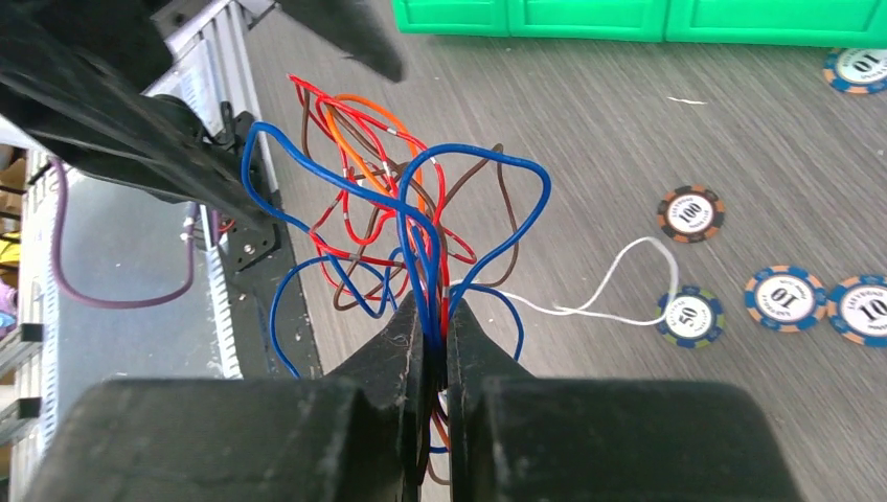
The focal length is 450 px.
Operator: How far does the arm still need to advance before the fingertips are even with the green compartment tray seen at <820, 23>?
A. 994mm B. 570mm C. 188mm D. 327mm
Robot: C
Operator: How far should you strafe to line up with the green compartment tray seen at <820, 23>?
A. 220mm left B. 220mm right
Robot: B
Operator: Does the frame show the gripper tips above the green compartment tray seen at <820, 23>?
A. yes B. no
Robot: B
